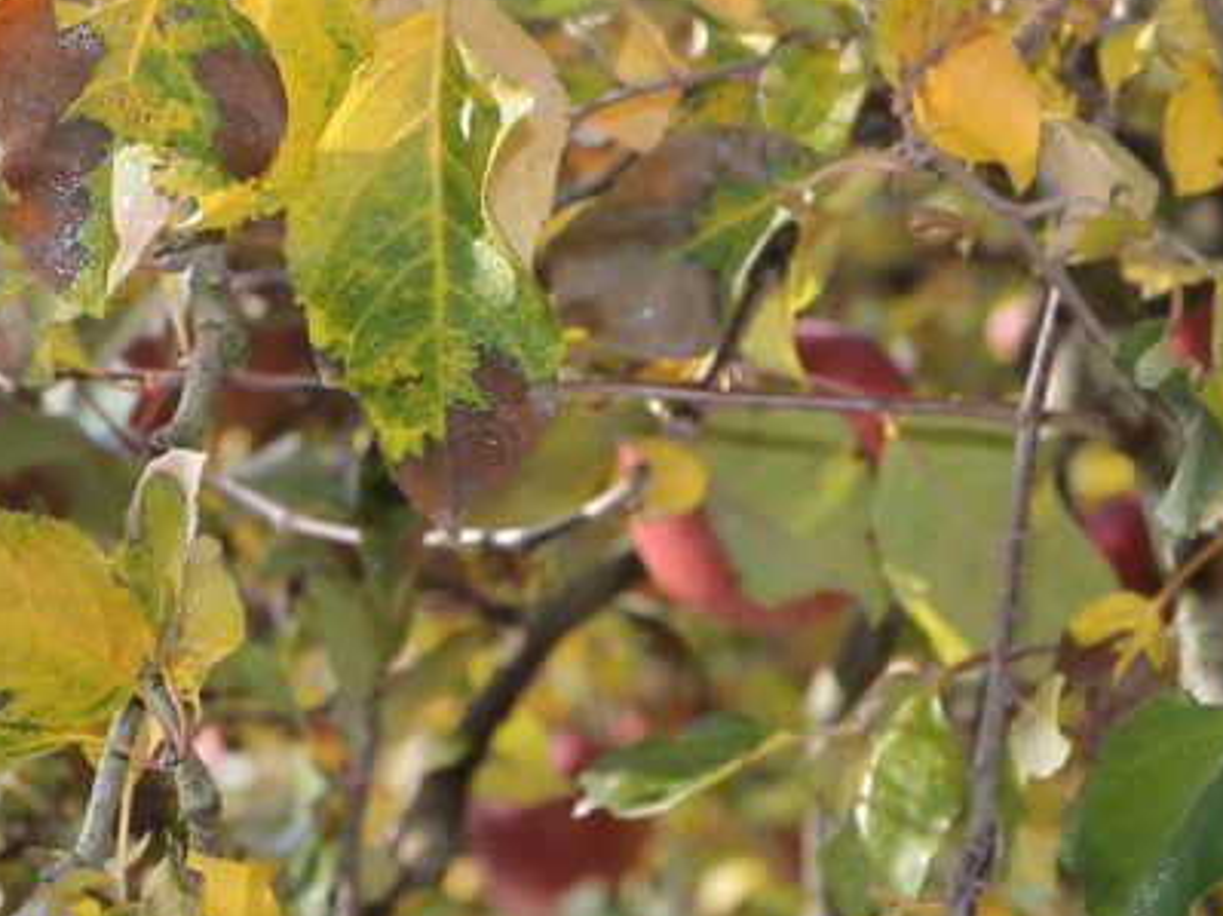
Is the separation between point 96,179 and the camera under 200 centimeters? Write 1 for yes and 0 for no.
1

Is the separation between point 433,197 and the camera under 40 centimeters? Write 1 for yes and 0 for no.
0

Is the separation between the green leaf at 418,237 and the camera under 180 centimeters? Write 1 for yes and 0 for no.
1

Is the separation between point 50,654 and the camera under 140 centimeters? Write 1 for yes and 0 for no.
1

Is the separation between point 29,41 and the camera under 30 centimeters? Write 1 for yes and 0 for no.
0

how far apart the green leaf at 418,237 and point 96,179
roughly 5.0 centimeters

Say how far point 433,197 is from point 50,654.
Somewhere around 9.1 centimeters.

